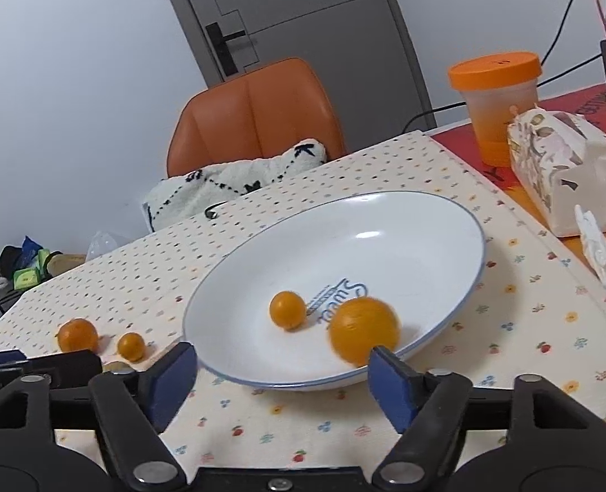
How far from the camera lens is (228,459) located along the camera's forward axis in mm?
206

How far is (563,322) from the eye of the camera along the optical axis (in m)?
0.200

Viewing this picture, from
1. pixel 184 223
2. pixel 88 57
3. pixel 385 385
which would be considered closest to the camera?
pixel 385 385

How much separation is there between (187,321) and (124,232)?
175.5cm

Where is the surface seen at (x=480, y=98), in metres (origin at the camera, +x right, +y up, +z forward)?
(0.177, 0.146, 0.373)

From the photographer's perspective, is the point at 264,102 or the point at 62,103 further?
the point at 62,103

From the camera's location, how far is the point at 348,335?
21.2cm

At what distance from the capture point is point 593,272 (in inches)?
8.64

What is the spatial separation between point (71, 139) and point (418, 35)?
1.564 meters

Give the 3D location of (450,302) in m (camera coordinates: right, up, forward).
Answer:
(0.084, -0.032, 0.228)

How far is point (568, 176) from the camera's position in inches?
9.54

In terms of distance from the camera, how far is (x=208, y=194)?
939mm

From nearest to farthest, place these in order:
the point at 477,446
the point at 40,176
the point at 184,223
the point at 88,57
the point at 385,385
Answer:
the point at 385,385 → the point at 477,446 → the point at 184,223 → the point at 88,57 → the point at 40,176

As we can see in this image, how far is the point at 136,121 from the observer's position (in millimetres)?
1663

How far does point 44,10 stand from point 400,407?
203.1cm

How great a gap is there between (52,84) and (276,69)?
1.218 metres

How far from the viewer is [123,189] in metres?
1.772

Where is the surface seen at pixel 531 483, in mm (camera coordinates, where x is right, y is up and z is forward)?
(35, -36, 49)

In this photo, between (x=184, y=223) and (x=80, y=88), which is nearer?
(x=184, y=223)

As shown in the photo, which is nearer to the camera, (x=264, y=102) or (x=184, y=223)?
(x=184, y=223)

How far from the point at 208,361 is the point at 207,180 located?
2.502 feet

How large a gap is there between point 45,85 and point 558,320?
1.990 m

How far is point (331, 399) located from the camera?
0.223m
